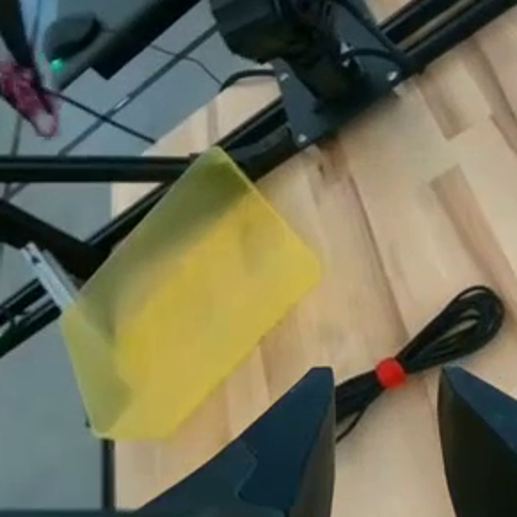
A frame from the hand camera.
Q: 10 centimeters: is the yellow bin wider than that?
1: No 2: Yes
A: 2
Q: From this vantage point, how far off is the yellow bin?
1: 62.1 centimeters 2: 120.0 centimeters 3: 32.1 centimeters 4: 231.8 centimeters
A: 1
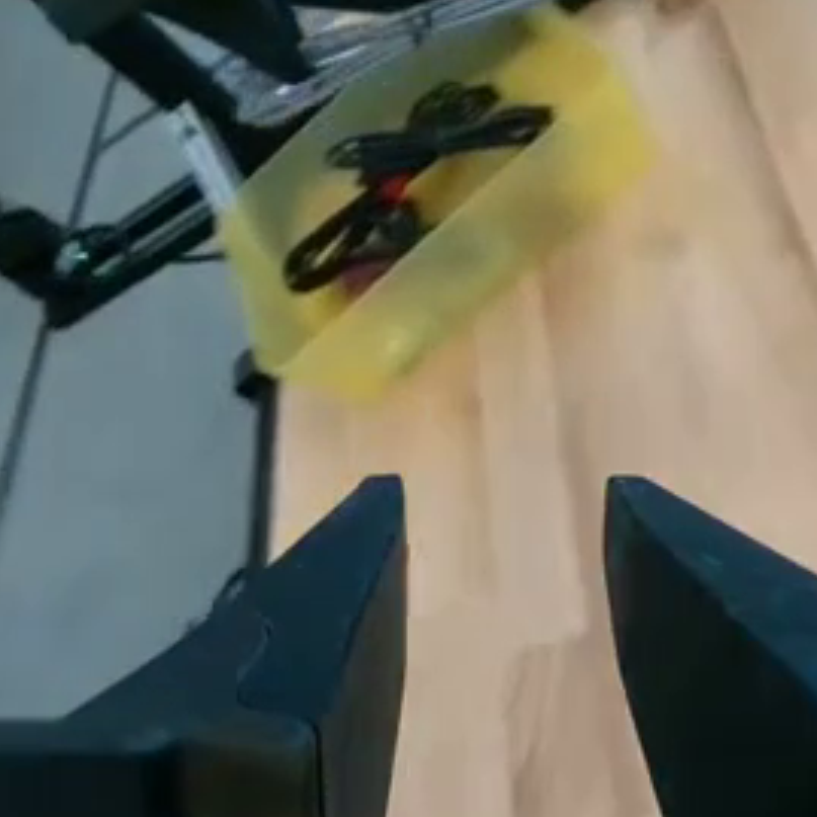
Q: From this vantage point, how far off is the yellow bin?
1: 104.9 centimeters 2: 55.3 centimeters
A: 2
